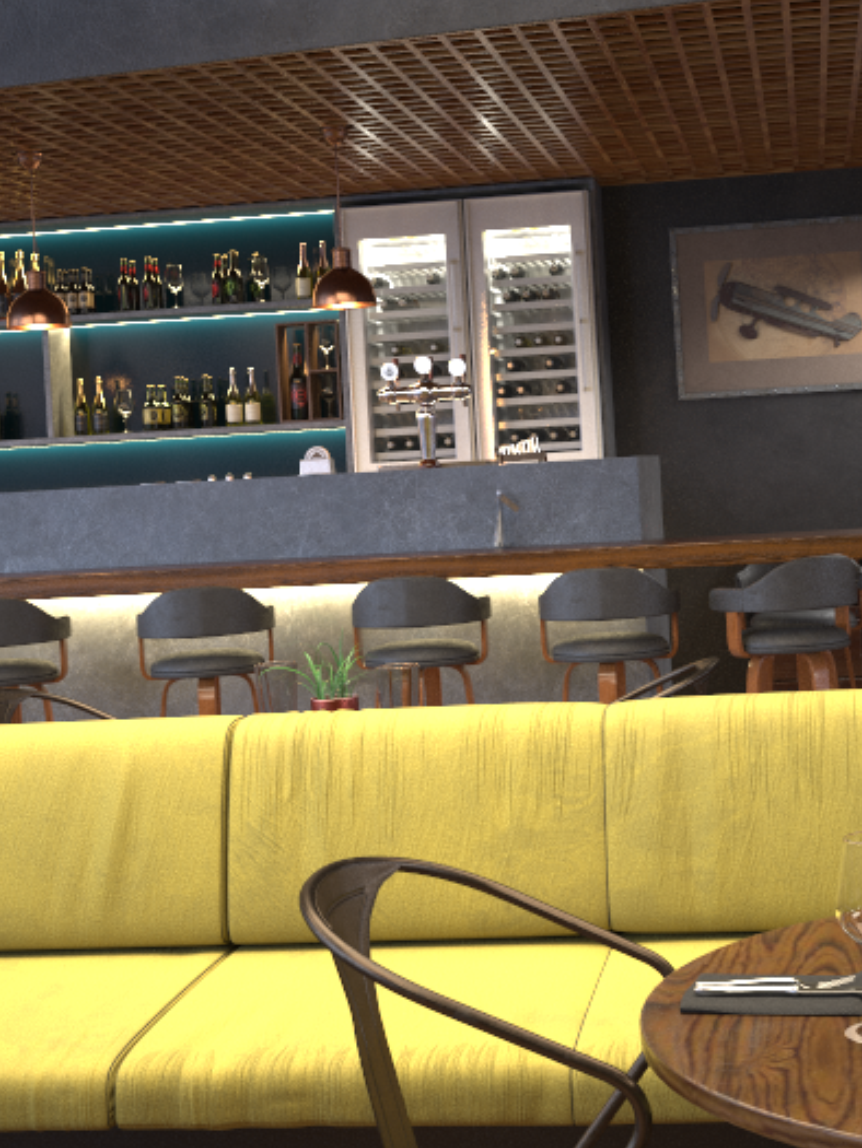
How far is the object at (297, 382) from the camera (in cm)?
922.4
